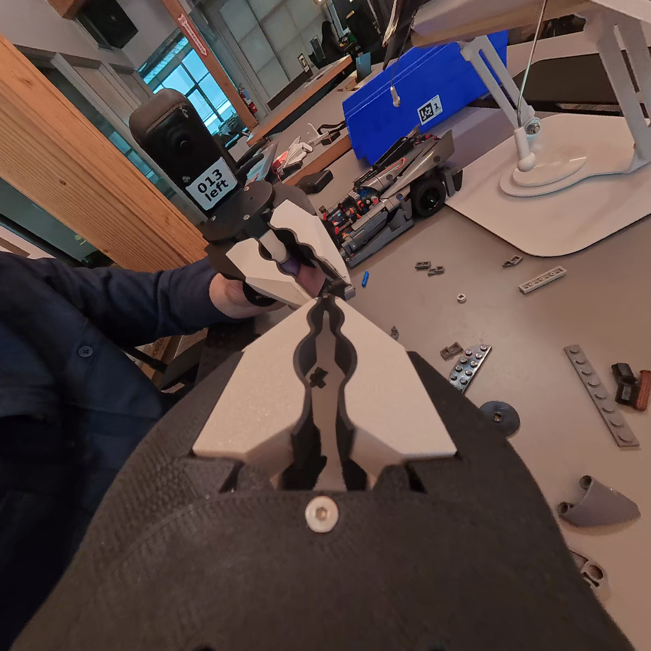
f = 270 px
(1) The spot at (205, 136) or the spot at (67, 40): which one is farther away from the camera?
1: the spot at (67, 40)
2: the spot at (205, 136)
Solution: 1
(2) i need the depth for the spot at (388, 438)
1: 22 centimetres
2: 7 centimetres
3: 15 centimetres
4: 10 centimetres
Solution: 2
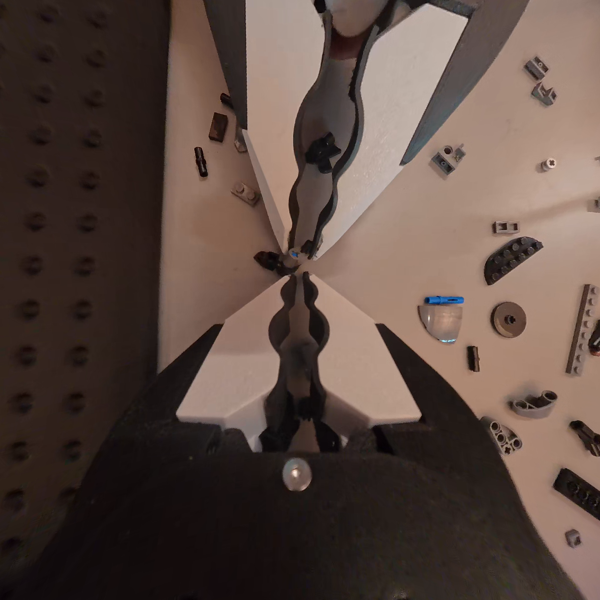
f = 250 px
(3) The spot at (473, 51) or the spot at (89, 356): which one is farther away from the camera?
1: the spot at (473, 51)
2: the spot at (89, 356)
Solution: 2
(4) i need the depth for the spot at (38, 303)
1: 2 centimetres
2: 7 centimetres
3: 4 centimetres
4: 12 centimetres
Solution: 4
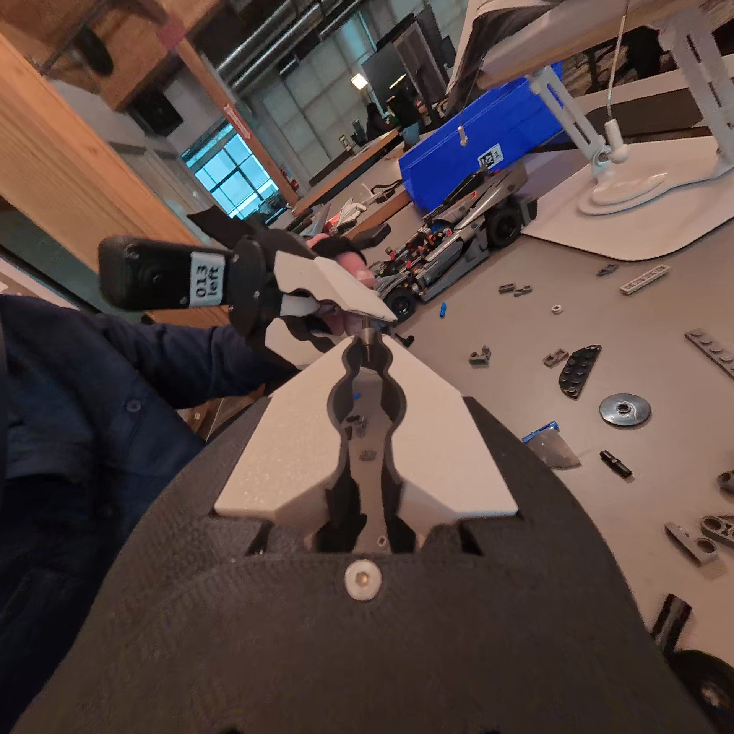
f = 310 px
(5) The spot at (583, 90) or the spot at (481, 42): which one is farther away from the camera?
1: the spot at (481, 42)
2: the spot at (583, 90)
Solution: 2
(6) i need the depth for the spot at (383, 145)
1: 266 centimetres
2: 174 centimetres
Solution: 2
